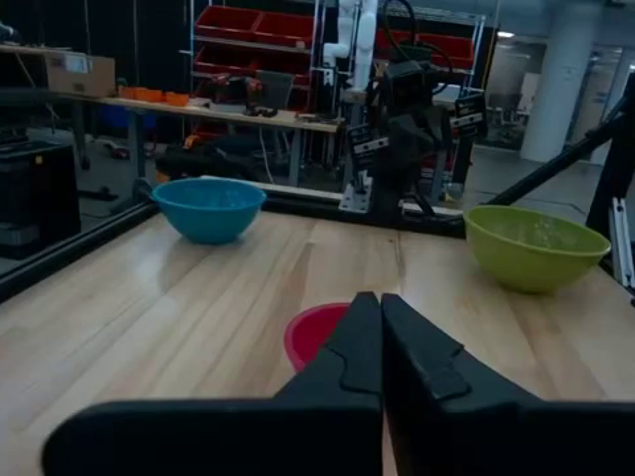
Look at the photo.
left or right for the red bowl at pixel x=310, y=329
a. left
b. right
Answer: a.
Please tell me if, in the camera image, the end effector must shift up or down to be aimed at the red bowl.
a. up
b. down
Answer: b.
Looking at this photo, what's the depth of the red bowl?
a. 19.1 cm
b. 35.6 cm
Answer: b.
